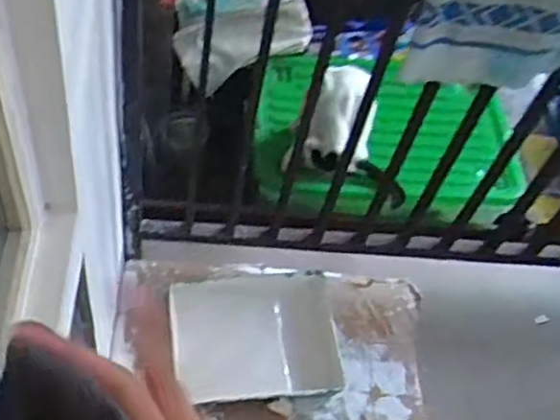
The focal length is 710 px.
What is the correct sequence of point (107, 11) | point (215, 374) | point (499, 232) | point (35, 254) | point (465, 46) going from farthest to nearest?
point (499, 232) → point (215, 374) → point (465, 46) → point (107, 11) → point (35, 254)

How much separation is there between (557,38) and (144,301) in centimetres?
92.2

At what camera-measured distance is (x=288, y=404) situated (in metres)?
1.49

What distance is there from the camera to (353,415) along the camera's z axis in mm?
1495

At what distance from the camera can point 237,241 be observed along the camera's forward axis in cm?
157.4

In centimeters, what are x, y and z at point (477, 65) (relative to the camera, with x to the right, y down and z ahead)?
(30.0, -22.2, 113.3)

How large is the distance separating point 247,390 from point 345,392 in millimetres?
204

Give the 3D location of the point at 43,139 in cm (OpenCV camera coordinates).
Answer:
(-26.1, -7.8, 75.7)

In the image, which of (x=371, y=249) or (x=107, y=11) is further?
(x=371, y=249)

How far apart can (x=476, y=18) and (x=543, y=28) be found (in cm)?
9.4

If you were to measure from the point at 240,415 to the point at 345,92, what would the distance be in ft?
2.47

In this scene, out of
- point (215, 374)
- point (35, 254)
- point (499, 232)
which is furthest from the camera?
point (499, 232)

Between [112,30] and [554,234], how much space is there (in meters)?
1.24

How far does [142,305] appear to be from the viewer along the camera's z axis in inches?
58.97

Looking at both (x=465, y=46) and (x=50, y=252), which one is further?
(x=465, y=46)

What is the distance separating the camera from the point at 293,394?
1.50m

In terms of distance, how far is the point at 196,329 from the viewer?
1492mm

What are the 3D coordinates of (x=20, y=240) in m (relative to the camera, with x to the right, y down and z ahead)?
(-0.296, 0.035, 0.780)

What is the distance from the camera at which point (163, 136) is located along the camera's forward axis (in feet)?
6.08

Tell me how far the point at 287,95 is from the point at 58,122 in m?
1.29

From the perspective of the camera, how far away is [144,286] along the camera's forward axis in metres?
1.51

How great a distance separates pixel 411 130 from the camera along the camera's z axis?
1.28 meters

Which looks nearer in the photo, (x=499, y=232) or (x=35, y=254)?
(x=35, y=254)
